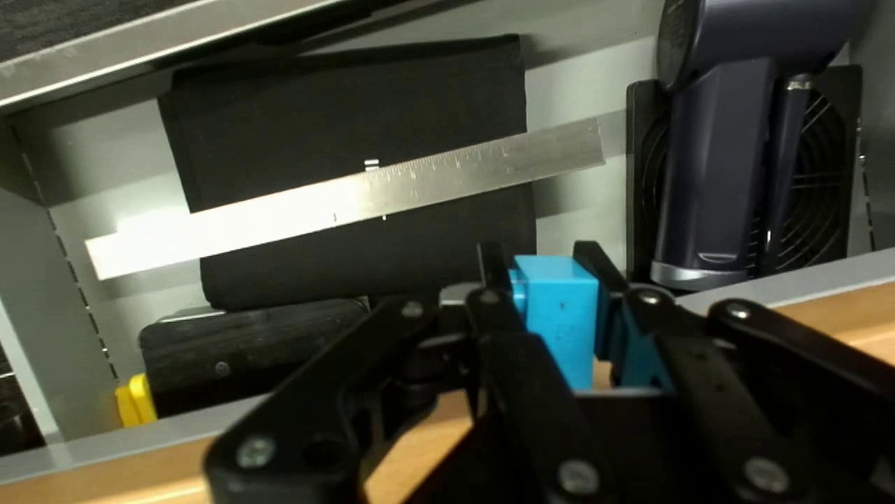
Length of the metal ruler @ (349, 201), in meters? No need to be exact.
Estimated 0.31 m.
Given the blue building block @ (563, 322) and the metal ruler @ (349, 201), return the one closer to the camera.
I'd say the blue building block.
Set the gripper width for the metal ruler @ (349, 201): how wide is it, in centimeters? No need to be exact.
Something like 3 cm.
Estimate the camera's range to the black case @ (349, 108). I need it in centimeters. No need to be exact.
It's roughly 29 cm from the lens.
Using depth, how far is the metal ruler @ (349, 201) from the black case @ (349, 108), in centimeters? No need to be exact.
roughly 5 cm
